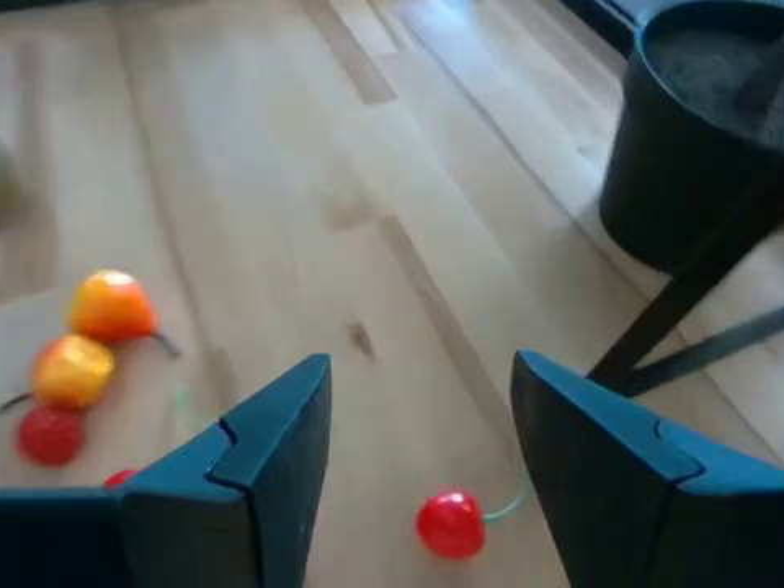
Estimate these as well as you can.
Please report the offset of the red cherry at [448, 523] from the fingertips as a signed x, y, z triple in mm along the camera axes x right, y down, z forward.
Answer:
(13, 65, 82)
